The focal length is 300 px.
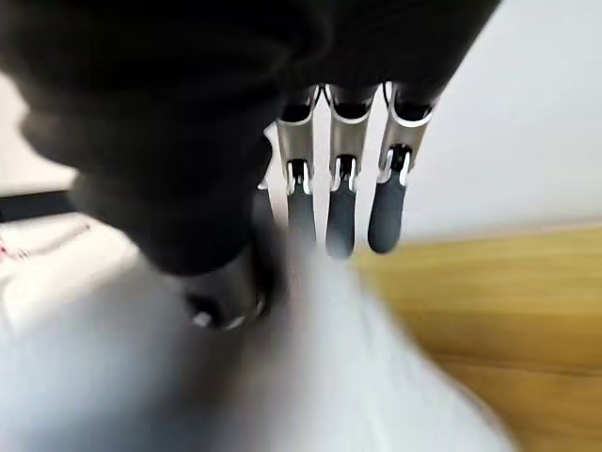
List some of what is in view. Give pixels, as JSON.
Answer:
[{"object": "white wall", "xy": [528, 123]}]

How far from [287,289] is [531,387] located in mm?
121

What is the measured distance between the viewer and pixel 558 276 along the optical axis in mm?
135

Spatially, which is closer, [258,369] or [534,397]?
[258,369]

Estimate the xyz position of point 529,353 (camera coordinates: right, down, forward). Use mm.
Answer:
(111, 52, 136)

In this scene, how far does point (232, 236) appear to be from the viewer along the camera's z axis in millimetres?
66

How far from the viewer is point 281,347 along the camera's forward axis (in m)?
0.10

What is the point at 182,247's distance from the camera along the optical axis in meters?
0.06

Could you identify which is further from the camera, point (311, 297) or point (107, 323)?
point (107, 323)

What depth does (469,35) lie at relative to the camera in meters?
0.06

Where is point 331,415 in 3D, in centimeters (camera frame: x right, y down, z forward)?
(1.4, 5.8, 9.8)

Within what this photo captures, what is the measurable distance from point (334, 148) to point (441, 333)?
0.11 meters

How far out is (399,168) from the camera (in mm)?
134

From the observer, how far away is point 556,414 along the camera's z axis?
0.12 m

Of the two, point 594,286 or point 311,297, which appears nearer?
point 311,297

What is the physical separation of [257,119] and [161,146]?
1.9 cm

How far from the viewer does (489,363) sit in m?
0.14

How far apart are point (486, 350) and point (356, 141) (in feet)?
0.40
